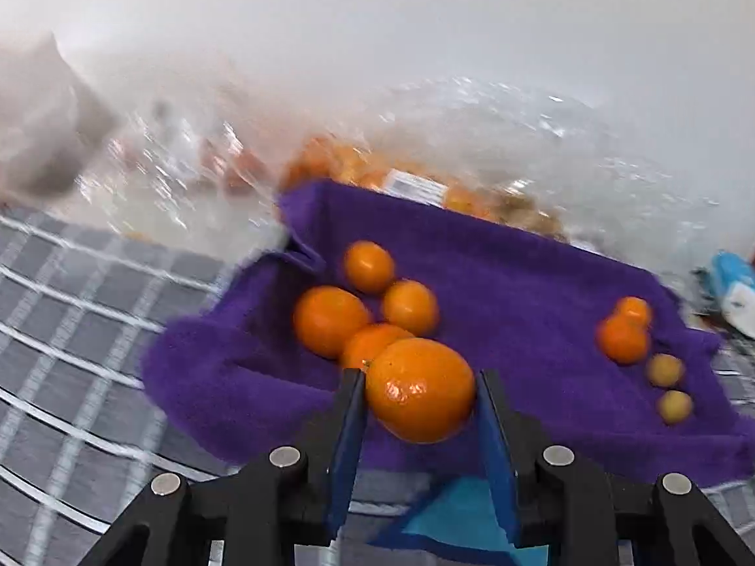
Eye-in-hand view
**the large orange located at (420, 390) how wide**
0.030 m

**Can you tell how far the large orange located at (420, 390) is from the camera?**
0.101 m

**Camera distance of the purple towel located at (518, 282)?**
0.328 m

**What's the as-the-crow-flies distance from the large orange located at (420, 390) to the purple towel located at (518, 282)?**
0.243 m

